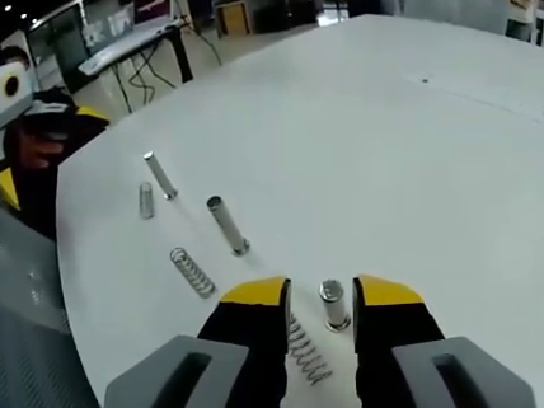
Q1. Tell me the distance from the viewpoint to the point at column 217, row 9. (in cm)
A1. 393.4 centimetres

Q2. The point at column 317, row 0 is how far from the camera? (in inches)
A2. 156.1 inches

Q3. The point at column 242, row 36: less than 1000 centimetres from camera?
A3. yes

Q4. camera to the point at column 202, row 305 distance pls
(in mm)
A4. 196 millimetres

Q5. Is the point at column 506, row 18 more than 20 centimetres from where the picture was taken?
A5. yes

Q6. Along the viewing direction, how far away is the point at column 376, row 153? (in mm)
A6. 268 millimetres

